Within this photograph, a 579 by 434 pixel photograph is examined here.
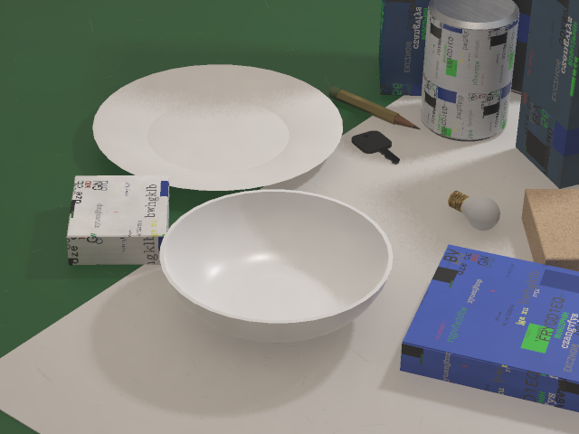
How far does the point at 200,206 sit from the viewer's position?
3.700ft

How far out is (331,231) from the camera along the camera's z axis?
3.741 feet

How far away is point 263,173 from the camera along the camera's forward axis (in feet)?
4.044

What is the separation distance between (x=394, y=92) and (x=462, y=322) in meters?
0.357

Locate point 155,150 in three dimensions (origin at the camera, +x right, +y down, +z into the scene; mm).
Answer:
(-109, -54, 1272)

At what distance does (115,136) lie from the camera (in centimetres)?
127.4

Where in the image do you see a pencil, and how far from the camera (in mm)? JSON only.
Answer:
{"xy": [369, 108], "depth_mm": 1330}

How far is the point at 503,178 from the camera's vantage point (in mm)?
1254

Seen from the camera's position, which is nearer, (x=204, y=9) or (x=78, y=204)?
(x=78, y=204)

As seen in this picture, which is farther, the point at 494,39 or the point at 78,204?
the point at 494,39

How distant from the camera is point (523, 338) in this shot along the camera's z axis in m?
1.041

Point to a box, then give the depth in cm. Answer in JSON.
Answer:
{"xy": [118, 220], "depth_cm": 114.7}

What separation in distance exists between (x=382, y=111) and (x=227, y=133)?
134 mm

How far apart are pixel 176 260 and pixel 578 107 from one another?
0.339 m

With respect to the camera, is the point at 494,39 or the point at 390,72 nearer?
the point at 494,39

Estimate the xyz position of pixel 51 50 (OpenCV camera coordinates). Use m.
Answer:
(-0.217, -0.152, 1.425)

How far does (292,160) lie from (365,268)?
171 mm

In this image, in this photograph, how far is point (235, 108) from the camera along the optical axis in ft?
4.371

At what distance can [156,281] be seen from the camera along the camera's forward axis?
44.41 inches
